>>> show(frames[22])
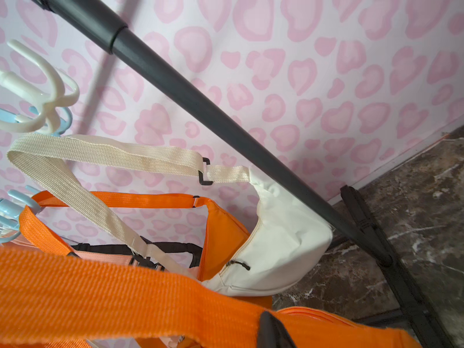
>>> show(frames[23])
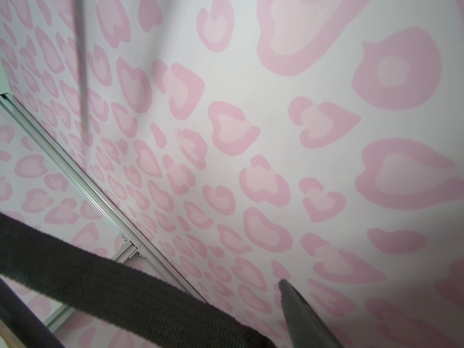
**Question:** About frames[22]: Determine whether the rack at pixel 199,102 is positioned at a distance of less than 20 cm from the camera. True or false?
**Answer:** true

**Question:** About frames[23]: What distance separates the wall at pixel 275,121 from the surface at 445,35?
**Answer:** 10.7 cm

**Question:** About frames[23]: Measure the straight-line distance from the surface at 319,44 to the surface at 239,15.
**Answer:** 6.7 cm

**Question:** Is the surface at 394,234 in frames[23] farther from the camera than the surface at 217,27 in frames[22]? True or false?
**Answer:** false

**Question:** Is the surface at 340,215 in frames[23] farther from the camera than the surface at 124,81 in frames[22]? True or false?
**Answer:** false

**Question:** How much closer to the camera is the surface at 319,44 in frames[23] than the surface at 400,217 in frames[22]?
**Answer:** 24.8 cm

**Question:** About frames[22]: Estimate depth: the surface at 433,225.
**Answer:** 34.7 cm

